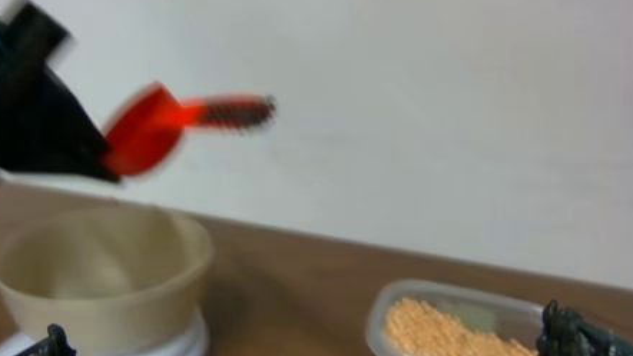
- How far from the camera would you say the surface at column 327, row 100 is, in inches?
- 24 in
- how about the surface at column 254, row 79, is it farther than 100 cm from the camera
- no
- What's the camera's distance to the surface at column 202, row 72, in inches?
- 25 in
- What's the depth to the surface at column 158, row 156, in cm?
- 28 cm
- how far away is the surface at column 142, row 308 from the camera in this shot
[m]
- 0.31 m
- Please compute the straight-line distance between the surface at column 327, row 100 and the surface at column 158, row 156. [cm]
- 35 cm
